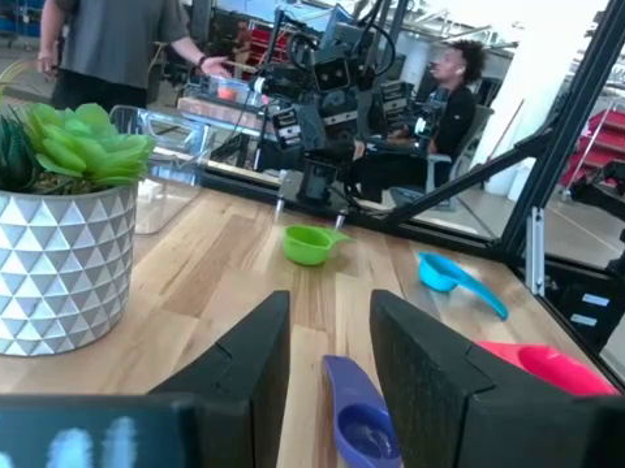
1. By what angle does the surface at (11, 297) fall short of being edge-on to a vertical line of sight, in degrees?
approximately 0 degrees
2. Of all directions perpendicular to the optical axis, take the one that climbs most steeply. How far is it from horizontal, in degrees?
approximately 69 degrees
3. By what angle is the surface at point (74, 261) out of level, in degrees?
approximately 89 degrees
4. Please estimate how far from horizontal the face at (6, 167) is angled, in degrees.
approximately 86 degrees
